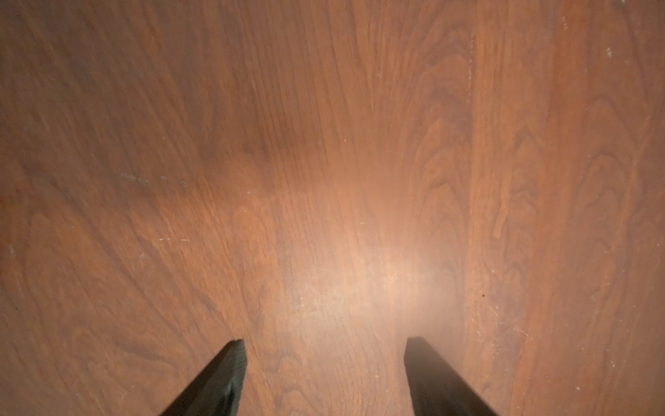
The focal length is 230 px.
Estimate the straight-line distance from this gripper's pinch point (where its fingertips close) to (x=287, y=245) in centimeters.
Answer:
7.4

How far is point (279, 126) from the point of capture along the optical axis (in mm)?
137

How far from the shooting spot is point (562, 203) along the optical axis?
0.627 ft

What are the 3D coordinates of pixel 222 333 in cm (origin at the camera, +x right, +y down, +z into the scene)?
(-7.6, 8.3, 16.6)

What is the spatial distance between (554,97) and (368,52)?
5.54 inches

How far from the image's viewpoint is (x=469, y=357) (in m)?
0.220

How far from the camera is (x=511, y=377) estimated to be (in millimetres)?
238

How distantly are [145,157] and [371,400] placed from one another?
249mm

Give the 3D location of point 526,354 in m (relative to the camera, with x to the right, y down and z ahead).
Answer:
(0.198, 0.136, 0.233)

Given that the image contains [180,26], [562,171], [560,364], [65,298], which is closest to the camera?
[180,26]

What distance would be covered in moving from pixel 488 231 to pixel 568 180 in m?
0.075

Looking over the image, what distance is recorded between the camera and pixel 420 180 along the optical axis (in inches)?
6.42

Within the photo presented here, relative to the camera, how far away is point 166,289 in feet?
0.495

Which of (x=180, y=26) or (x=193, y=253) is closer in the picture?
(x=180, y=26)

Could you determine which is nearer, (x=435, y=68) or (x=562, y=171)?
(x=435, y=68)

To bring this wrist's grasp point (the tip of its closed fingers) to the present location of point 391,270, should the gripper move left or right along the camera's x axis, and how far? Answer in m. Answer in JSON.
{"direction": "right", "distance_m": 0.047}

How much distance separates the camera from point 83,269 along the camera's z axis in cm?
13.9

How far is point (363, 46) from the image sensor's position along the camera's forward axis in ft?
0.441

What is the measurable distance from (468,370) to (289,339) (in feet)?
0.585

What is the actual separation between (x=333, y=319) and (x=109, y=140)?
0.176 m

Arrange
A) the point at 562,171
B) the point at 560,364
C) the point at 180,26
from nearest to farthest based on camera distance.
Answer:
the point at 180,26, the point at 562,171, the point at 560,364

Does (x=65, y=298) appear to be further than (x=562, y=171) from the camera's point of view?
No

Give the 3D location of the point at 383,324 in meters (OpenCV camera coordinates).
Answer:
(0.044, 0.089, 0.190)

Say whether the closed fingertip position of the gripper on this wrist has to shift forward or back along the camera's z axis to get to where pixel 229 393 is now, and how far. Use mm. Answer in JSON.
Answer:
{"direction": "back", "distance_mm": 18}

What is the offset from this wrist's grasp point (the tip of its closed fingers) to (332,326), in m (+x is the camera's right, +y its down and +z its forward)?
(0.002, 0.035, 0.086)

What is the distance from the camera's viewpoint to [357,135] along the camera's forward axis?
14.7cm

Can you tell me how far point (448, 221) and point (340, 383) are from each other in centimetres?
15.6
